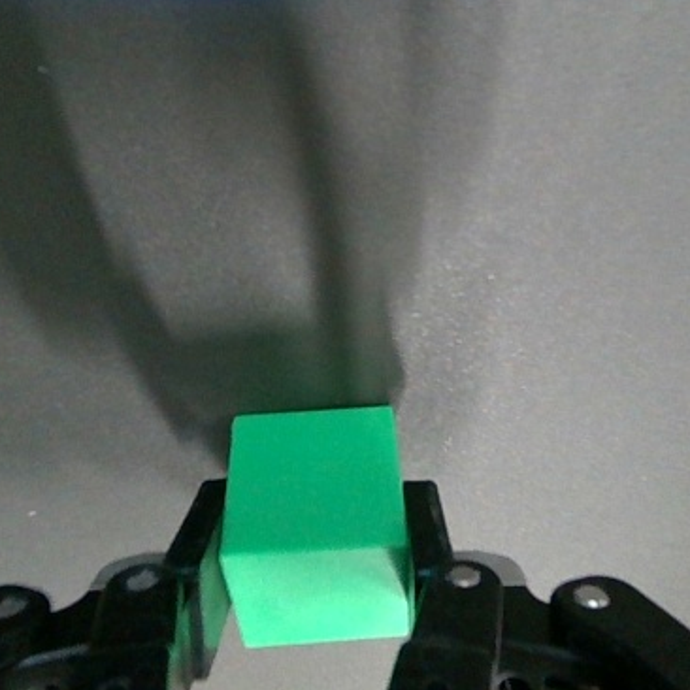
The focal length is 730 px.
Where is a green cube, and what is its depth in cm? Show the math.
Location: (313, 551)
Edges: (305, 411), (320, 642)
Apparent size = sqrt((320 - 305)^2 + (642 - 411)^2) = 231 px
Physical size ≈ 4.5 cm
Distance from the camera = focal length * physical size / apparent size = 730 * 4.5 / 231 = 14.2 cm
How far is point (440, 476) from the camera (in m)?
0.175
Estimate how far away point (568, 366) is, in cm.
15.7
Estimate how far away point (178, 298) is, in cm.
13.4
